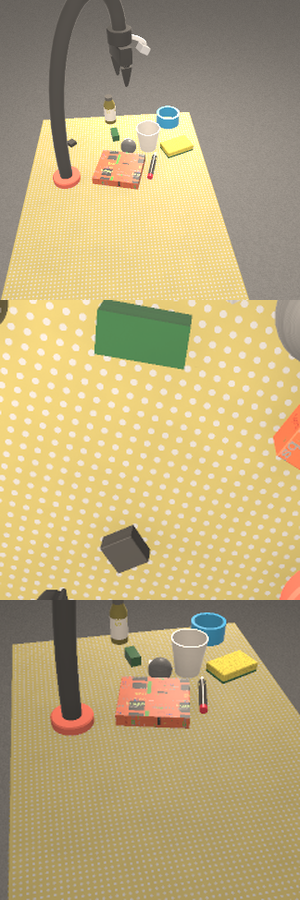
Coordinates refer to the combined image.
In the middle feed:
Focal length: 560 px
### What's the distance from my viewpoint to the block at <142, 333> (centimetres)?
The depth is 33.1 cm.

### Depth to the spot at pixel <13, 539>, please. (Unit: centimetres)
44.1 cm from the camera.

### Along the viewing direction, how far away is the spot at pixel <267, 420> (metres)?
It's roughly 0.375 m from the lens.

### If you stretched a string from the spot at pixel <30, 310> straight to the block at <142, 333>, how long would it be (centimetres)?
Roughly 7.4 cm.

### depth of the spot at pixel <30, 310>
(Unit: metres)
0.358 m, roughly.

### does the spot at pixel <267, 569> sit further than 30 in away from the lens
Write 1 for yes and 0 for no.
0

